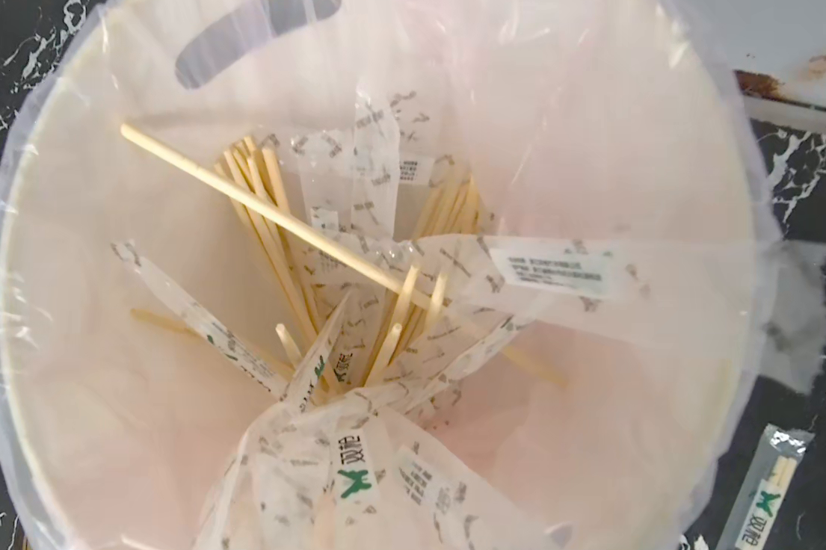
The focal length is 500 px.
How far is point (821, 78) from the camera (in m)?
0.338
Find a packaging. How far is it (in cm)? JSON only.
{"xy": [424, 34], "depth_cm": 16.5}
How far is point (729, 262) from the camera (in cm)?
11.5
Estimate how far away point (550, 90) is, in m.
0.156
